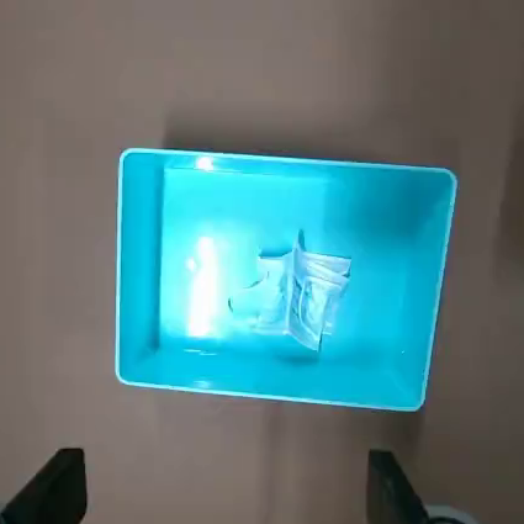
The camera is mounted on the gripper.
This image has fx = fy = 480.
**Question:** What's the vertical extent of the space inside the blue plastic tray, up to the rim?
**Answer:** about 9.4 centimetres

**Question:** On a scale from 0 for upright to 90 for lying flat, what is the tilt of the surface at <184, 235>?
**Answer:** about 90°

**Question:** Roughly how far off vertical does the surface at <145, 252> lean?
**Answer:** about 7°

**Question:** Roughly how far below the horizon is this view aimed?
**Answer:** about 83°

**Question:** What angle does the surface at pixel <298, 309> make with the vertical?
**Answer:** about 86°

